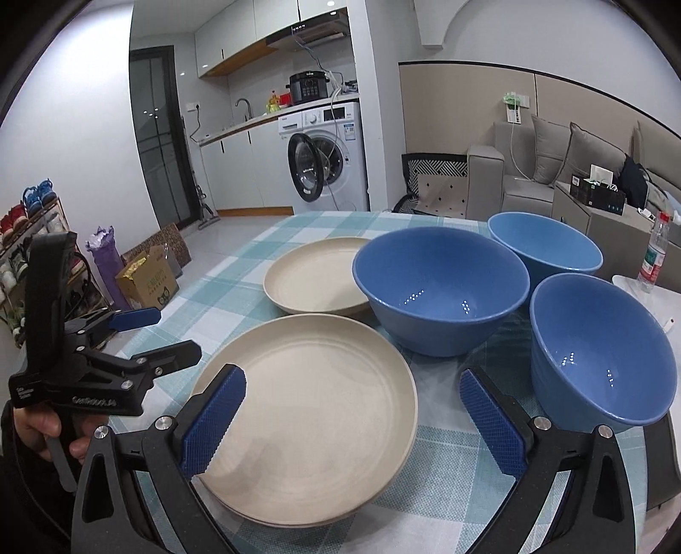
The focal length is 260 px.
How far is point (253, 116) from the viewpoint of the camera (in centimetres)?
214.0

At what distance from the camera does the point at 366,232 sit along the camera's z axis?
510 mm

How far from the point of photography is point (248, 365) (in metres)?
0.244

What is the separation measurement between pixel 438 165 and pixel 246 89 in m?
2.154

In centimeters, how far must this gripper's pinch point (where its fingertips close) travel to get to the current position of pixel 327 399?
10.2

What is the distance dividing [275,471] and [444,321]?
165 mm

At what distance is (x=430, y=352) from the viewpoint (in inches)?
8.39

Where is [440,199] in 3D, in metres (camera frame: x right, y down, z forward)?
(0.714, -0.770, 1.927)

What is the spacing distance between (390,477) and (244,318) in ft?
0.886

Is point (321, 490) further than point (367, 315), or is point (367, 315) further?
point (367, 315)

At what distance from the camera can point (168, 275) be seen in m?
1.249

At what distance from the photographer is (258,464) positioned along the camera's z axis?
0.161 m

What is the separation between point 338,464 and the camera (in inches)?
6.48

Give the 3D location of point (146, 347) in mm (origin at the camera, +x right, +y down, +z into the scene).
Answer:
(-307, 77, 294)

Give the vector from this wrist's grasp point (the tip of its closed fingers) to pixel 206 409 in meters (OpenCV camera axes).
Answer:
(-0.051, 0.003, -0.056)

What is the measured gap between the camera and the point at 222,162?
2045 mm

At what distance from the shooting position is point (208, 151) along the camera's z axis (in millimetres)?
2031

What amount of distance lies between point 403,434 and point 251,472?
0.120 m

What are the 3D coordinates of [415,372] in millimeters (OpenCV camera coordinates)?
(59, 73, 234)

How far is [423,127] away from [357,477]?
212.2cm

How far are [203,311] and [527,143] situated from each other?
1950 millimetres

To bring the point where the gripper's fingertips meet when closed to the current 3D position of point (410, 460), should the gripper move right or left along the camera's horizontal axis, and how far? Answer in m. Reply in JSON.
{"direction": "right", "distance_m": 0.043}

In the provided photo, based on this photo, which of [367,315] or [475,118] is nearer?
[367,315]

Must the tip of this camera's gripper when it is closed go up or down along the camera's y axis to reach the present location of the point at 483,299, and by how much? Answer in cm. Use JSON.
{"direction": "up", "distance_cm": 3.2}

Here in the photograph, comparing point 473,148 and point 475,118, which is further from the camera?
point 475,118

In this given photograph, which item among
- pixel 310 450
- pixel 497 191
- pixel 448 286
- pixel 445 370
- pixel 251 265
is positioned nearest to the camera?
pixel 310 450

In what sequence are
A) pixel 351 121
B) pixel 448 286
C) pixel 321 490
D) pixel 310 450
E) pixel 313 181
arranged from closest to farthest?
pixel 321 490 < pixel 310 450 < pixel 448 286 < pixel 351 121 < pixel 313 181
